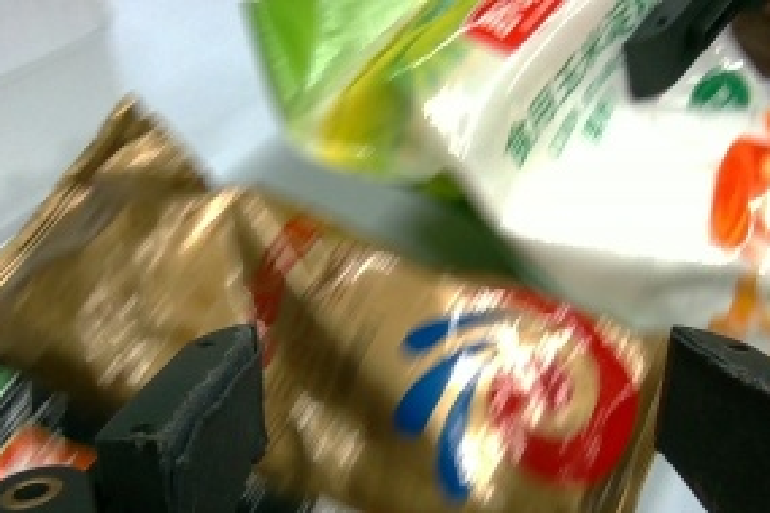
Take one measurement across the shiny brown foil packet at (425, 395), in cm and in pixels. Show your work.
Actual size ≈ 18.4 cm
Edges: (31, 221), (639, 490)
Size in the image = √((639 − 31)² + (490 − 221)²) = 665 px
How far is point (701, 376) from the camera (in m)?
0.086
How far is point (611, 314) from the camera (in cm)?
16.7
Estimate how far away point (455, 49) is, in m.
0.155
